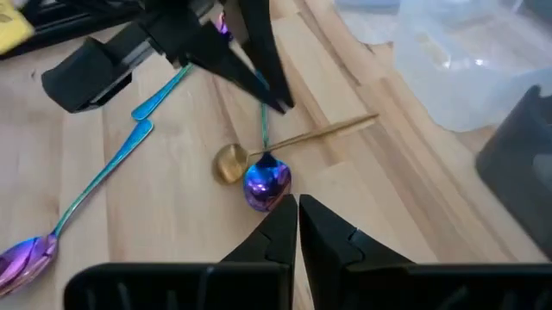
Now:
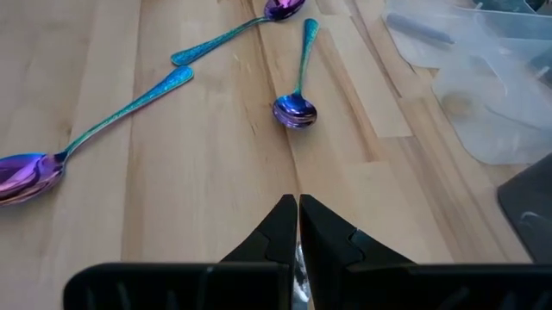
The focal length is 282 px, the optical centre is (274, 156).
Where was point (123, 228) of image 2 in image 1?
hidden
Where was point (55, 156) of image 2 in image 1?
[49, 235]
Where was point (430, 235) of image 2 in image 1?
[403, 226]
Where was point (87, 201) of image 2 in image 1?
[79, 269]
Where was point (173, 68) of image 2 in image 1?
[135, 124]
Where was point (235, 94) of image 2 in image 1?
[193, 132]
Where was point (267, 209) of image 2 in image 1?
[234, 239]
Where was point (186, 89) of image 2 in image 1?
[149, 140]
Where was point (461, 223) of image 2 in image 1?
[436, 205]
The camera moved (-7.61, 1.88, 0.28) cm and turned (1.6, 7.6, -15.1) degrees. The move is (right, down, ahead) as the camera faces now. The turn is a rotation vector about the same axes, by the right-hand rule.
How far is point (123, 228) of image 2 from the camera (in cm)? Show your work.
Same point in image 1: hidden, so can't triangulate
Depth by eye ≈ 19.9 cm
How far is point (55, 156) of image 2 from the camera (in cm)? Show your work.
Same point in image 1: (49, 235)
Lens distortion: small
With the camera's turn undone = (49, 235) rotated by (-1.6, -7.6, 15.1) degrees = (-38, 179)
Parallax in x = -38 − 55 = -93 px
Pixels from centre = -38 − 274 = -312 px
Depth = (focal length × move right − pixels from centre × move ahead) ÷ parallax = (282 × (-7.61) − (-312) × 0.28) ÷ (-93) = (-2146.02 − (-87.36)) ÷ (-93) = -2058.66 ÷ (-93) = 22.1 cm
